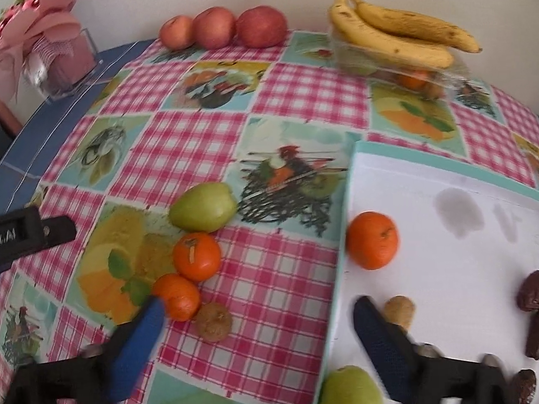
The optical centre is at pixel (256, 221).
[request] Give the 3D coordinates of the small brown nut relative to the camera origin, in millimetres, with the axis convention x right, y down, z forward.
[reply] (92, 53, 139)
